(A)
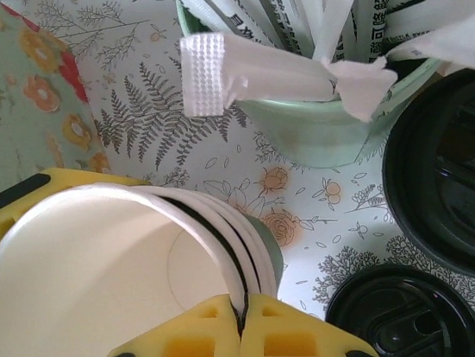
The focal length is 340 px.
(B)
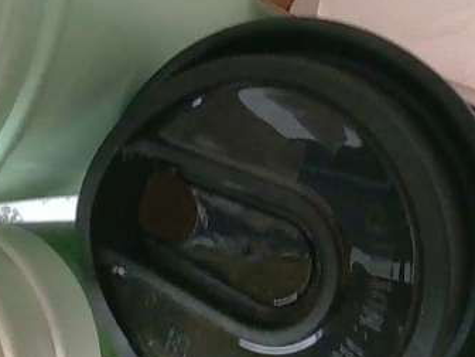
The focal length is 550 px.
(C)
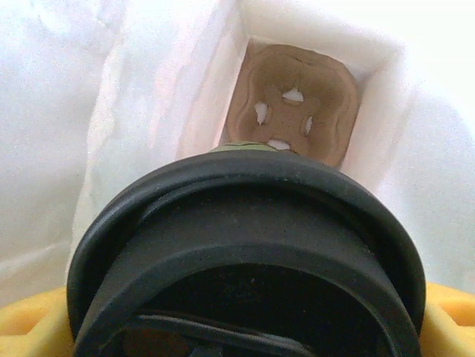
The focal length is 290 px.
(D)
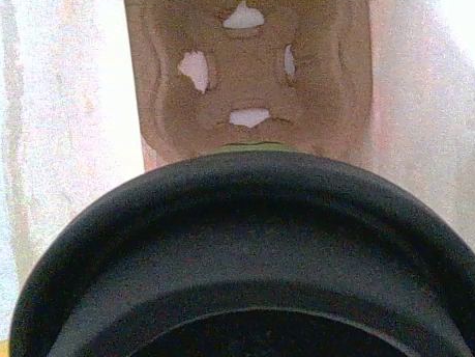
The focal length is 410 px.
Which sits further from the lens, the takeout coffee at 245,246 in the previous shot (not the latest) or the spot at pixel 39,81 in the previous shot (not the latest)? The spot at pixel 39,81 in the previous shot (not the latest)
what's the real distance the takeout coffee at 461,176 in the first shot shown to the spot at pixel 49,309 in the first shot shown Roughly 6.4 in
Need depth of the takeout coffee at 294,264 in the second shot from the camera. Roughly 3.8 in
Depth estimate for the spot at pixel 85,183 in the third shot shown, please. Roughly 12.5 in
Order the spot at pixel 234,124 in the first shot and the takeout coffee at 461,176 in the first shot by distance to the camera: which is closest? The takeout coffee at 461,176 in the first shot
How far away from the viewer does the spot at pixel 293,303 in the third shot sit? Roughly 2.3 in
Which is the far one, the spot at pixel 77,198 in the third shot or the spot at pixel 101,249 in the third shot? The spot at pixel 77,198 in the third shot
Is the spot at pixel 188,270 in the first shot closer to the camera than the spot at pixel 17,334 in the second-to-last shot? No
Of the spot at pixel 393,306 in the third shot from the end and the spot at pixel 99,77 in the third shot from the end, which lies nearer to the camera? The spot at pixel 393,306 in the third shot from the end
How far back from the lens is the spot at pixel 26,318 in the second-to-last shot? Roughly 2.8 in
